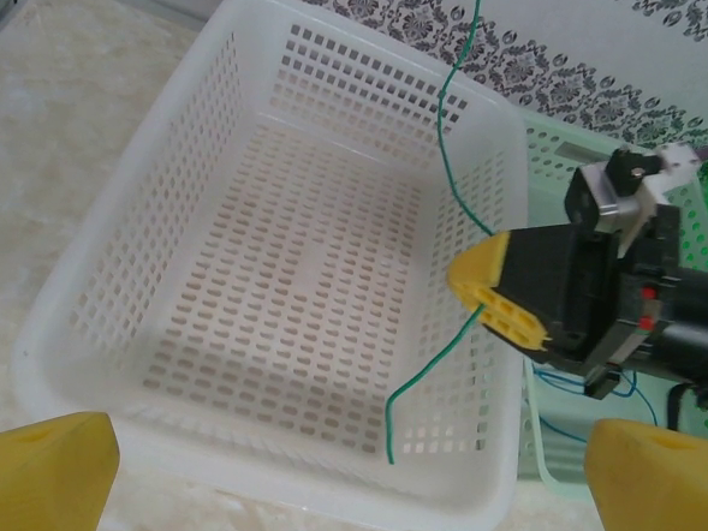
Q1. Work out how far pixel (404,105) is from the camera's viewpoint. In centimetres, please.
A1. About 42.1 cm.

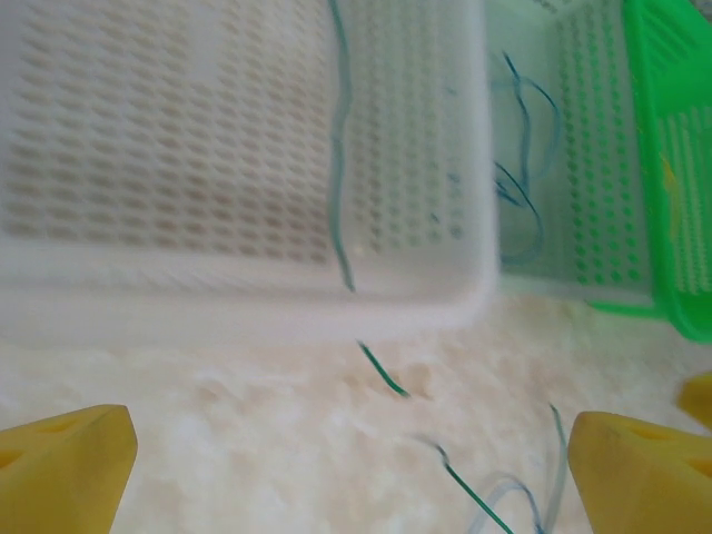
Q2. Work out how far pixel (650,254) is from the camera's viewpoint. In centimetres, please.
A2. About 37.5 cm.

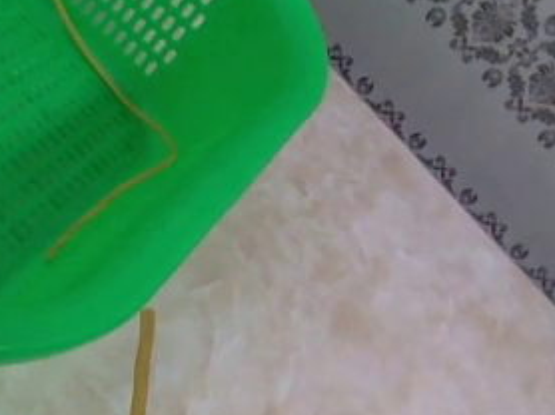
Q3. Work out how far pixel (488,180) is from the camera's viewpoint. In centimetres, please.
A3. About 61.4 cm.

